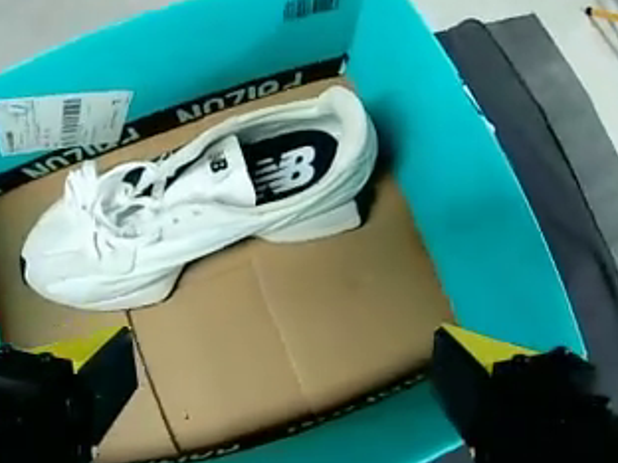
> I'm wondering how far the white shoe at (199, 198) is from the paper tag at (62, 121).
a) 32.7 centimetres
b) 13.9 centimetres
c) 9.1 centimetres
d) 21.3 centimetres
b
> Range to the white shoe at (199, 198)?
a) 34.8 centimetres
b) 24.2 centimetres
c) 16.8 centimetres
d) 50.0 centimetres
b
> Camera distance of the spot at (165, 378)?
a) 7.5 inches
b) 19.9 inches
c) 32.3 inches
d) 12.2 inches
d
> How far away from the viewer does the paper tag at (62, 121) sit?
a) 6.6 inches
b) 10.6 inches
b
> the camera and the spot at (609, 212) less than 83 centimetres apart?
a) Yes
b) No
a
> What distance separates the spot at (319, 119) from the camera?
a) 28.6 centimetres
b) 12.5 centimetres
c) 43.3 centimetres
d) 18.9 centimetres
a
